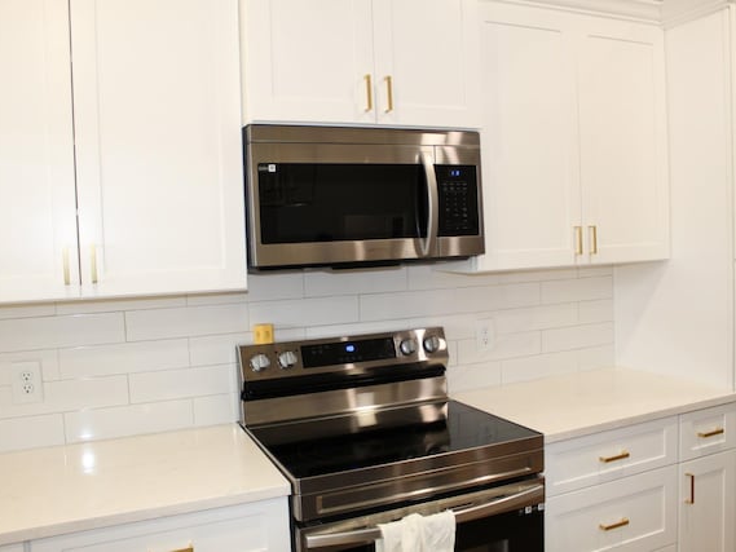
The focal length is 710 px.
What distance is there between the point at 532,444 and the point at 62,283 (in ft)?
4.32

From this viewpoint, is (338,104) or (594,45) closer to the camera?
(338,104)

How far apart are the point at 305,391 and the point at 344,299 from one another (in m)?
0.35

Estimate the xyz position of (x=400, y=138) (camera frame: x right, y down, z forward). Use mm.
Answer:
(96, -404, 2106)

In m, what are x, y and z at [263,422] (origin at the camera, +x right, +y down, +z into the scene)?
(-0.32, 0.45, 2.20)

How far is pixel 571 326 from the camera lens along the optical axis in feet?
9.34

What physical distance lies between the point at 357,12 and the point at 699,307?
62.3 inches

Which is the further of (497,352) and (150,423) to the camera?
(497,352)

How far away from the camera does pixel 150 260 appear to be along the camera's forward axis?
1860 millimetres

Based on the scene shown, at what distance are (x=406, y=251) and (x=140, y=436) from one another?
0.97 meters

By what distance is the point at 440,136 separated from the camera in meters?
2.16

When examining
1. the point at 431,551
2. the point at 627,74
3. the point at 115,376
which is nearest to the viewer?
the point at 431,551

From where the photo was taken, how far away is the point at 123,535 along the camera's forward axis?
1590 mm

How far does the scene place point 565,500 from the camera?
6.94 ft

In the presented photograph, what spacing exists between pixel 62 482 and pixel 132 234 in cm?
64

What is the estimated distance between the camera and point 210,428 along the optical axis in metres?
2.21

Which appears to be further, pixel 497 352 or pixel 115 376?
pixel 497 352

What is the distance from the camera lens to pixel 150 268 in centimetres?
186

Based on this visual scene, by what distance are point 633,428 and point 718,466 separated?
0.44 meters

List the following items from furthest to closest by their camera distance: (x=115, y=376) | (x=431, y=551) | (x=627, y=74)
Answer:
(x=627, y=74) > (x=115, y=376) > (x=431, y=551)

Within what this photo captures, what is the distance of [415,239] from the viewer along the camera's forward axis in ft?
7.01

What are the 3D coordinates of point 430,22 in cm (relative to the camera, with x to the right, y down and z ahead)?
(18, -75, 212)

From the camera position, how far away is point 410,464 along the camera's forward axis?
183cm
